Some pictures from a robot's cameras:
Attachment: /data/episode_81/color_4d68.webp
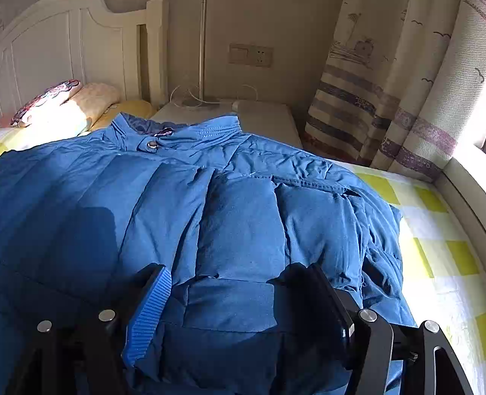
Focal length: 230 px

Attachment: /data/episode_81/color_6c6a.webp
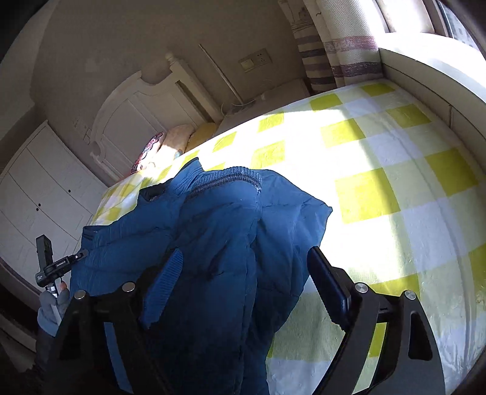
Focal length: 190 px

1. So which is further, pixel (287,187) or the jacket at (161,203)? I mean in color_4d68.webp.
pixel (287,187)
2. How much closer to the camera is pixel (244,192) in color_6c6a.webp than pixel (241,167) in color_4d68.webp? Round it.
6 centimeters
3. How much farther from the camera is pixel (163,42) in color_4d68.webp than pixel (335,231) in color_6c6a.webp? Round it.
61 centimeters
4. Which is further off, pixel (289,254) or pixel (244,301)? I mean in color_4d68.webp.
pixel (289,254)
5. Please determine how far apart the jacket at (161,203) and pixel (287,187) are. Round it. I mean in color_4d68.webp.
approx. 9 centimeters
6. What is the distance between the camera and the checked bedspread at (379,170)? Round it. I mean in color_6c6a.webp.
approx. 15 centimeters
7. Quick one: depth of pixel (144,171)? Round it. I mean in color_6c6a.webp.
approx. 64 centimeters
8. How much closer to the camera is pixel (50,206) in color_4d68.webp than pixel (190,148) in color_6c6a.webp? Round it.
89 centimeters
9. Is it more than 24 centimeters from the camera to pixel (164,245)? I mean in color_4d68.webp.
nope
